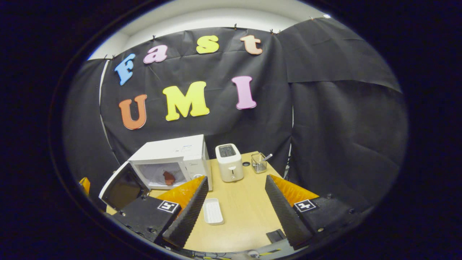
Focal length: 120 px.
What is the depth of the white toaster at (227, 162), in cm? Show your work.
Actual span ≈ 11.9 cm
Edges: (218, 165), (241, 159)
Apparent span = sqrt((241 - 218)^2 + (165 - 159)^2) = 24 px
Distance from the camera = focal length * actual span / apparent span = 120 * 11.9 / 24 = 59.5 cm
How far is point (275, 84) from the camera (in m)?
0.893
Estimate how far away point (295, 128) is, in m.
0.994
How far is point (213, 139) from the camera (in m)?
0.928
